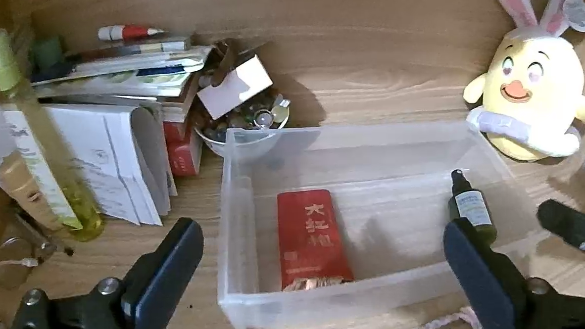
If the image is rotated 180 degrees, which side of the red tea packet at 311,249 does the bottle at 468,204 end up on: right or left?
left

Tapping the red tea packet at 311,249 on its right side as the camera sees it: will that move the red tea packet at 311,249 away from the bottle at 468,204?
yes

